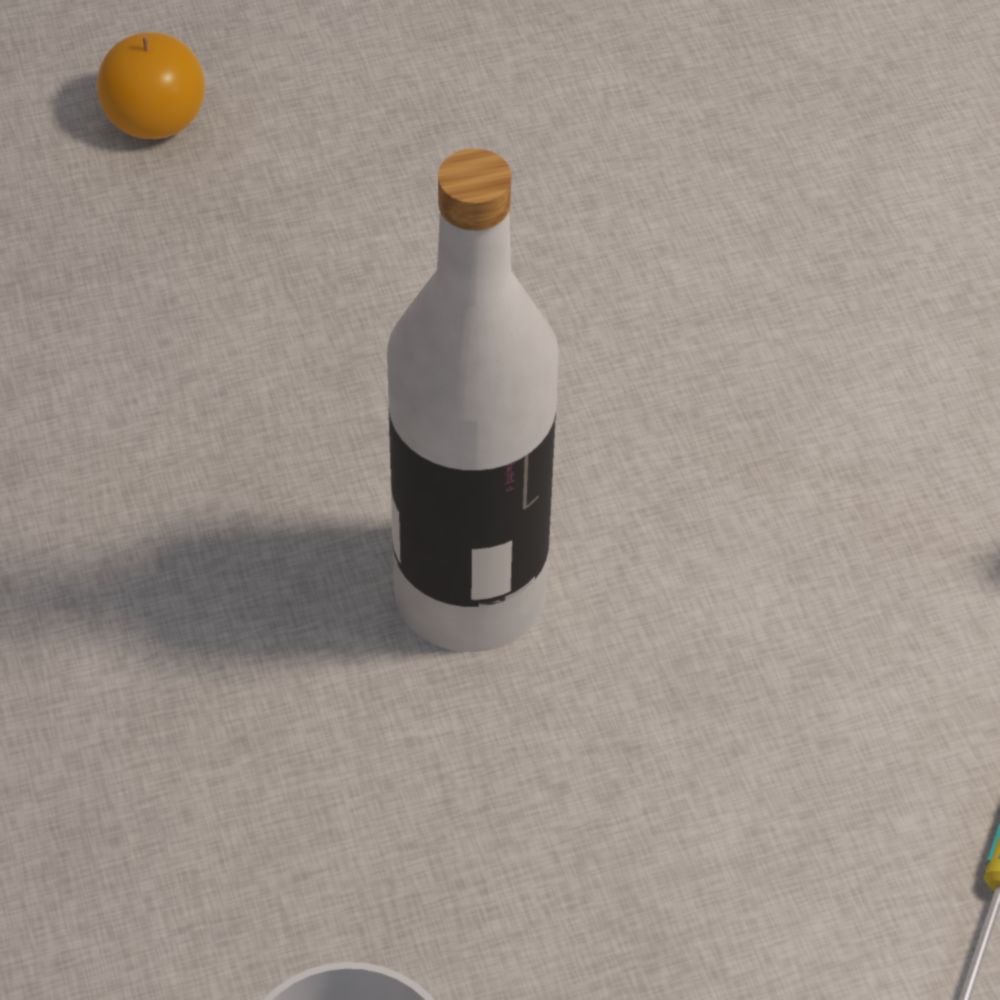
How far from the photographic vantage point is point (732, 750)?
129.6cm

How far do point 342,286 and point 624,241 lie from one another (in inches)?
6.18

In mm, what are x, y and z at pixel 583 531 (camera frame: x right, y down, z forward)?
(42, 16, 1369)

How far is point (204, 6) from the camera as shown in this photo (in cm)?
158.5

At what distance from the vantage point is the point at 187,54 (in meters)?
1.496

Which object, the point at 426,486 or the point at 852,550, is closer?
the point at 426,486

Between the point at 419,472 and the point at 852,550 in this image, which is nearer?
the point at 419,472

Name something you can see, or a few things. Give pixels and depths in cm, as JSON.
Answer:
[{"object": "bottle", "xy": [472, 427], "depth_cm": 117.9}]

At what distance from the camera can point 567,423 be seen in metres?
1.410

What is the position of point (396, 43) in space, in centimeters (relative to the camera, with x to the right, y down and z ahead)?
(-6.0, -26.5, 157.0)

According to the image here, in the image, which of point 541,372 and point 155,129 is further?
point 155,129

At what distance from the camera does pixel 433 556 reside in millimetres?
1267

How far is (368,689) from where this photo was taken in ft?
4.307

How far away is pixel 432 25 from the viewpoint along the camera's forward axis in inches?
62.16

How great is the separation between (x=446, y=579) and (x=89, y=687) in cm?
18.4

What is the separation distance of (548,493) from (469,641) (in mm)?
99

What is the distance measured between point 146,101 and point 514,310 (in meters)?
0.404

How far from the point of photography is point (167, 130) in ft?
4.919
